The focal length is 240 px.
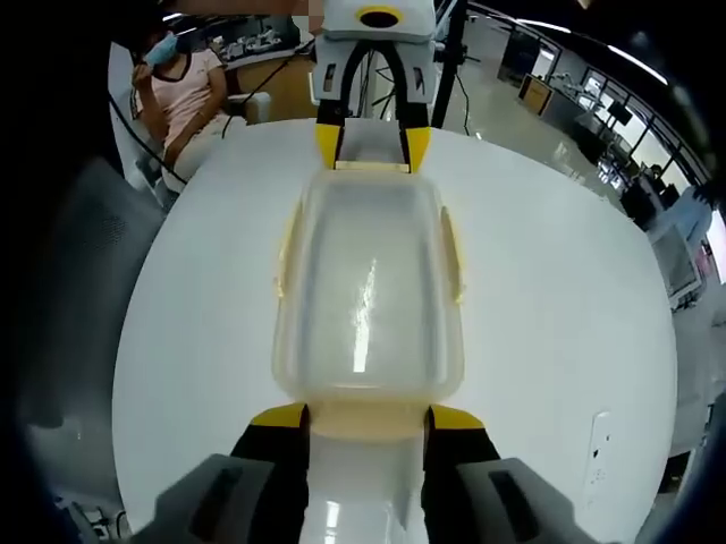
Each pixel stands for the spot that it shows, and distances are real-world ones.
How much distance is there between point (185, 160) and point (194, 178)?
0.523m

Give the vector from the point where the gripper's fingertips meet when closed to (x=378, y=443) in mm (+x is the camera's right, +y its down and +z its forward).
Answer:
(-1, 61, 27)

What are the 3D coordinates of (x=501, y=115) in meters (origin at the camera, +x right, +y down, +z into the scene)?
(1.835, -2.357, 2.147)

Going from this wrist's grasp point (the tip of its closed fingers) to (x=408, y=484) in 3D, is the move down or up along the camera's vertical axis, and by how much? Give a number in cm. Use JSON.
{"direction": "down", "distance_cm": 9.8}

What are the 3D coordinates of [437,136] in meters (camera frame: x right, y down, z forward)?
(0.120, -0.256, 0.323)

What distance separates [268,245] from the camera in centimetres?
21.9

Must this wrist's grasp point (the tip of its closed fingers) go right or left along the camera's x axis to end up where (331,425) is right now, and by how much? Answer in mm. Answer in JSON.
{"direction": "left", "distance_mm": 28}

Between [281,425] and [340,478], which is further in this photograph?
[340,478]

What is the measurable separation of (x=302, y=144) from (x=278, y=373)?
30.7 cm

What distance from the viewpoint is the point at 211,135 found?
55.2cm

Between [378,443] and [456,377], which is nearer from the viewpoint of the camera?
[378,443]

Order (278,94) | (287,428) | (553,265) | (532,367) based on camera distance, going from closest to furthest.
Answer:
(287,428) → (532,367) → (553,265) → (278,94)

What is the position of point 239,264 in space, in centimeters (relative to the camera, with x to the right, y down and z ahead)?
(-12.2, -2.5, 21.0)

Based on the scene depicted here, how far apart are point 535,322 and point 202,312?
33.1 centimetres

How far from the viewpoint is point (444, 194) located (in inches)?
10.23

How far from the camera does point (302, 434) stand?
0.079m

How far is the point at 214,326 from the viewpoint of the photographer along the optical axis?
18.4cm

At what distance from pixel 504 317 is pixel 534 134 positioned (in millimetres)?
3549

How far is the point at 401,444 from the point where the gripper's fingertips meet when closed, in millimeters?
71

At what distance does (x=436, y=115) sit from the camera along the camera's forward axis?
52.1cm

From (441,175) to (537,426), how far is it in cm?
31.4

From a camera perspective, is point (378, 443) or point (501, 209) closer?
point (378, 443)

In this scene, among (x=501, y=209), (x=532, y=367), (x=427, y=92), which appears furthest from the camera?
(x=501, y=209)

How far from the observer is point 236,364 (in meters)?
0.173

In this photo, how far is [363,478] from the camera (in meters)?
0.142

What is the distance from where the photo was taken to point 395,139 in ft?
1.007

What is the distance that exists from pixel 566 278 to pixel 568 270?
0.017 m
